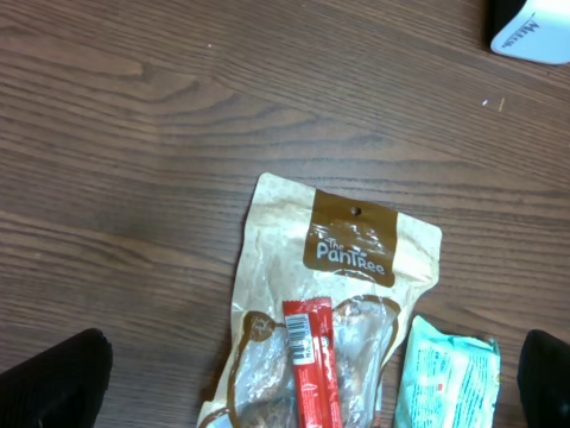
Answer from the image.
the spot at 347,391 depth estimate: 27 cm
the spot at 368,188 depth: 30 cm
Distance (the spot at 386,203, the spot at 367,85): 10 cm
depth to the spot at 203,307: 28 cm
distance from the spot at 179,326 to the spot at 363,322: 13 cm
lens-to-spot at 367,85 distance: 31 cm
depth reading for the spot at 363,322: 27 cm
3D dist the spot at 347,391 to the spot at 368,188: 15 cm
